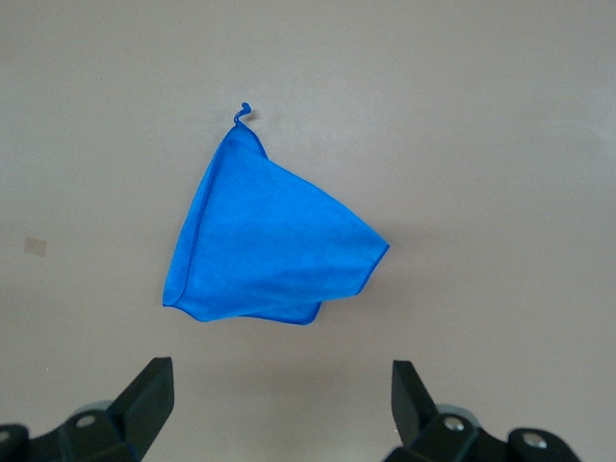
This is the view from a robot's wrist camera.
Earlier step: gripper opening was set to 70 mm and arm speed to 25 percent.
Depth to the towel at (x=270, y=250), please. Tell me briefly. Seen from the camera, the towel at (x=270, y=250) lies at a depth of 0.551 metres.
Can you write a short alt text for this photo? A crumpled cloth lies on a plain pale surface in front of two black gripper fingers.
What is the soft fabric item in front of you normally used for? It is normally used for wiping, cleaning or drying things.
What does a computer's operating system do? It manages the computer's hardware and lets other programs run on it.
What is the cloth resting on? The cloth is resting on a plain, light greyish surface.
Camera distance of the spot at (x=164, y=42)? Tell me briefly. From the lens, the spot at (x=164, y=42) is about 0.506 metres away.
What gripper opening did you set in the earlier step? 70 mm
